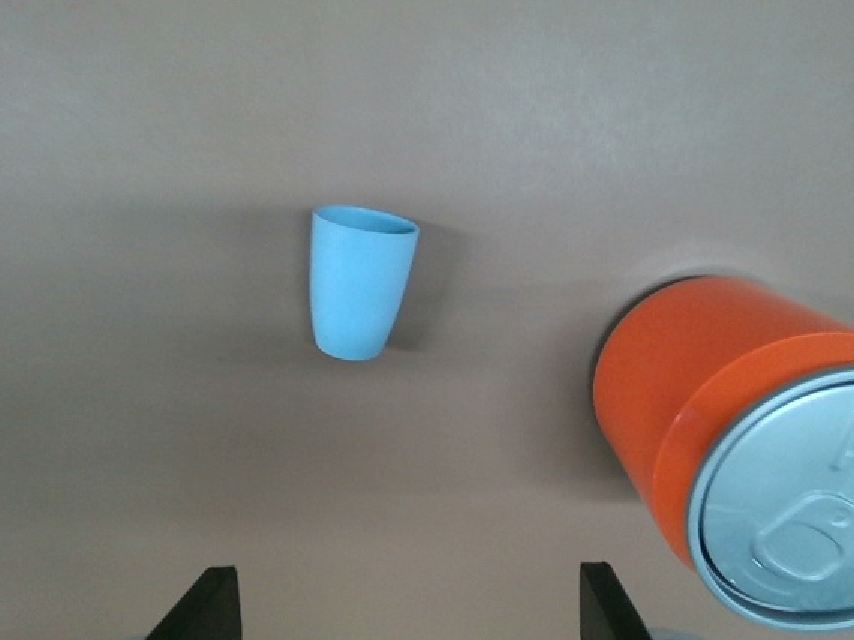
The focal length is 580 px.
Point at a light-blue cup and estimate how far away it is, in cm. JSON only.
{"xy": [363, 248], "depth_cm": 41.2}
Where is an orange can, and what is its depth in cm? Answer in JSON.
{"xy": [763, 423], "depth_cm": 29.9}
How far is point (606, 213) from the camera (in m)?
0.457
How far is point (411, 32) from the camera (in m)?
0.418
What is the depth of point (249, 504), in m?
0.556
